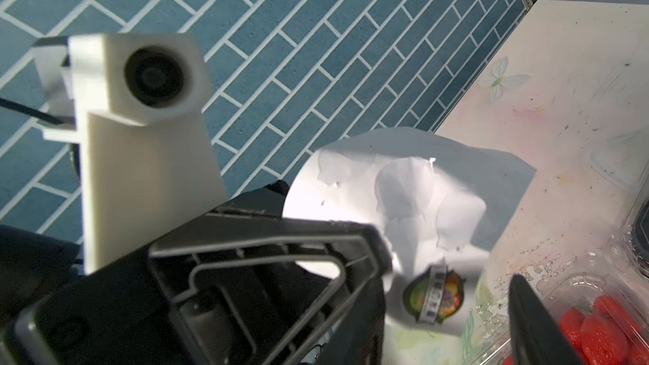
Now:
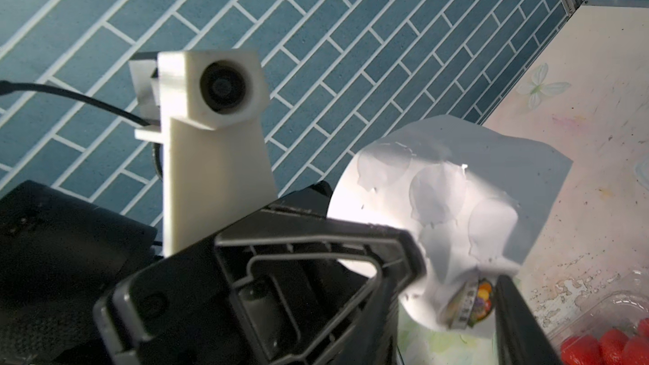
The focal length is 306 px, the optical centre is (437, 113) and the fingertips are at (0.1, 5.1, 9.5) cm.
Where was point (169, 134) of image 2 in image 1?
[87, 131]
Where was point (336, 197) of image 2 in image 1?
[292, 193]
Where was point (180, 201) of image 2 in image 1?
[104, 208]
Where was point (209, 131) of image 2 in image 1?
[138, 127]
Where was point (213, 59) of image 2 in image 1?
[141, 45]
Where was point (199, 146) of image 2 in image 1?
[126, 145]
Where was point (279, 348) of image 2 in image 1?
out of view
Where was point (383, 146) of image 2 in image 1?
[345, 143]
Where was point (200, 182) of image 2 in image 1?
[129, 187]
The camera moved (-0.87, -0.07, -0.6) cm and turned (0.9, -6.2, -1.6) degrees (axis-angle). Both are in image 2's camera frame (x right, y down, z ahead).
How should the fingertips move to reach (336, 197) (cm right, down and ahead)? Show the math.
In image 1: (292, 193)
Lens distortion: small
With the camera's turn undone = (292, 193) rotated by (-0.9, 6.2, 1.6) degrees = (328, 191)
Shift in x = 328 - 336 = -8 px, too small to triangulate
Estimated depth ~ 10.7 cm
Right of the camera ~ -3.5 cm
Down from the camera ~ 2.7 cm
Offset = (right, down, depth) - fingertips = (-3.5, 2.7, 10.7) - (0.1, 5.1, 9.5) = (-3.6, -2.4, 1.2) cm
Between the fingers? no
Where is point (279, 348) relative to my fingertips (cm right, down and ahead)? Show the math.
In image 1: out of view, so can't triangulate
Estimated depth ~ 11.8 cm
Right of the camera ~ -6.1 cm
Down from the camera ~ 8.5 cm
Offset = (right, down, depth) - fingertips = (-6.1, 8.5, 11.8) - (0.1, 5.1, 9.5) = (-6.2, 3.4, 2.3) cm
Between the fingers? no
